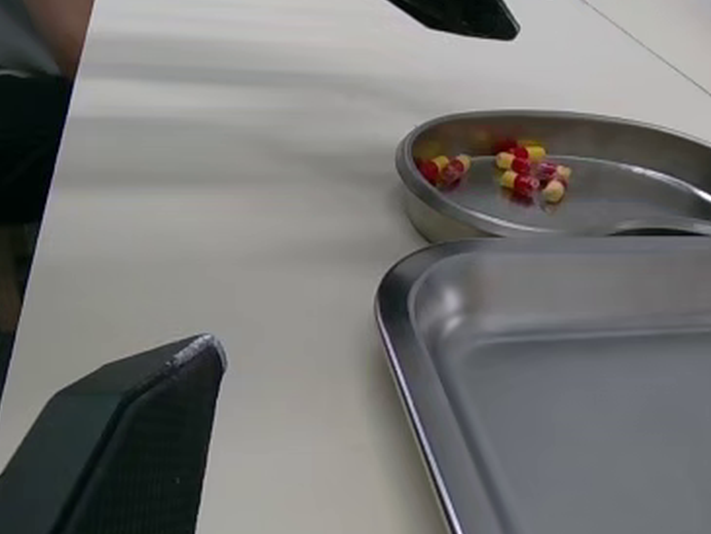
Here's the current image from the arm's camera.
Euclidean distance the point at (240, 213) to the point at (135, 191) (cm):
4
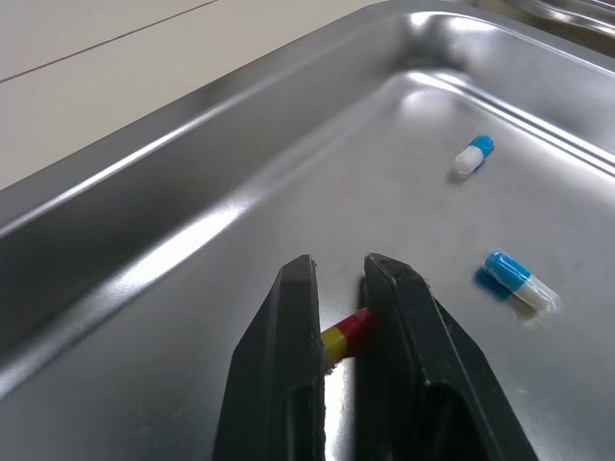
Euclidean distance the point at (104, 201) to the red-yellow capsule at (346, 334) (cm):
7
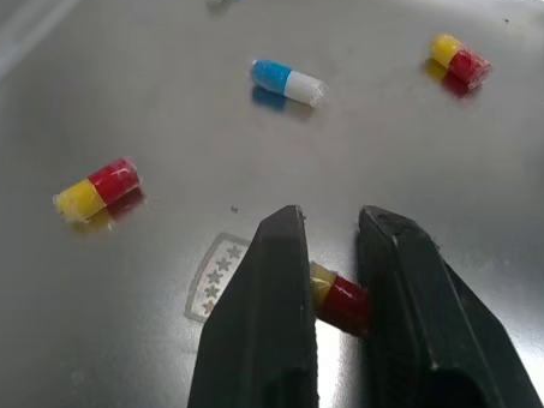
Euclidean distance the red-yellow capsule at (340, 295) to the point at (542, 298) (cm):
4
